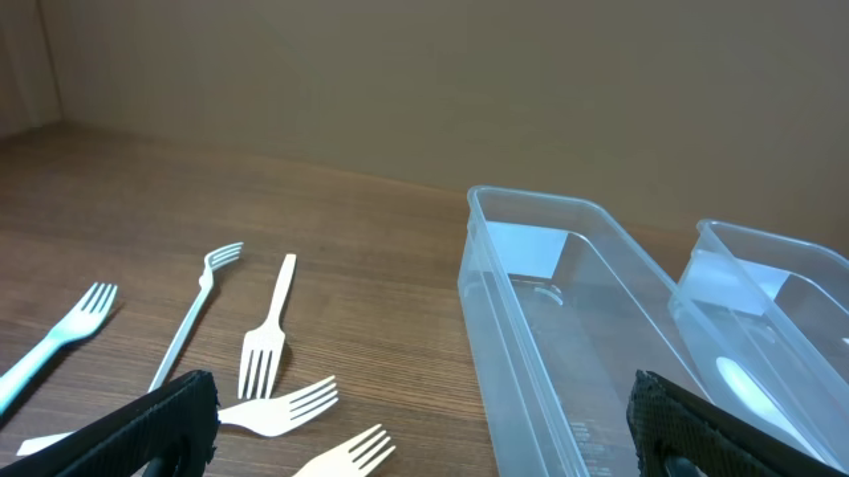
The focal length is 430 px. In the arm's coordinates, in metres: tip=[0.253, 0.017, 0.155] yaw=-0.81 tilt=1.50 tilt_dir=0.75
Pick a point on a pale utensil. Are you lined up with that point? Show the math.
Pale utensil: pixel (263, 338)
Going straight down, the gripper lands: below the picture
Error right in the picture ≈ -0.093 m
Error up in the picture ≈ 0.172 m
Picture right, in the arm's axes = (cos(yaw), sin(yaw)) = (cos(-0.81), sin(-0.81)) = (0.689, -0.724)
Picture up, in the arm's axes = (-sin(yaw), cos(yaw)) = (0.724, 0.689)
Move = error right · picture right + error up · picture up = -0.093 · (0.689, -0.724) + 0.172 · (0.724, 0.689) = (0.060, 0.186) m
Target = tip + move = (0.253, 0.017) + (0.060, 0.186) = (0.313, 0.203) m
Distance to move = √(0.060² + 0.186²) = 0.195 m
Lined up (within 0.02 m)? 0.195 ≥ 0.02, so no
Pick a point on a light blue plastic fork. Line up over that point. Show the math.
Light blue plastic fork: pixel (86, 316)
Going straight down, the gripper lands: below the picture
Error right in the picture ≈ -0.220 m
Error up in the picture ≈ 0.174 m
Picture right, in the arm's axes = (cos(yaw), sin(yaw)) = (cos(-0.81), sin(-0.81)) = (0.689, -0.724)
Picture up, in the arm's axes = (-sin(yaw), cos(yaw)) = (0.724, 0.689)
Move = error right · picture right + error up · picture up = -0.220 · (0.689, -0.724) + 0.174 · (0.724, 0.689) = (-0.026, 0.279) m
Target = tip + move = (0.253, 0.017) + (-0.026, 0.279) = (0.227, 0.296) m
Distance to move = √((-0.026)² + 0.279²) = 0.280 m
Lined up before moving (within 0.02 m)? 0.280 ≥ 0.02, so no
